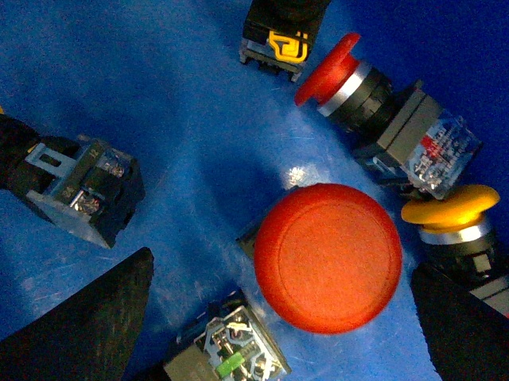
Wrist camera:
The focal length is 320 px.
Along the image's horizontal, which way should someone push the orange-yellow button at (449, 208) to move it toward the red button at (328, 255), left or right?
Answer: left
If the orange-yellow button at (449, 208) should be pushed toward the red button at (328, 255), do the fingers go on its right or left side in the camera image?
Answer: right
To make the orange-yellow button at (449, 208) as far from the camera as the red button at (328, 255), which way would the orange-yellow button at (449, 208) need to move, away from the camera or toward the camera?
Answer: toward the camera
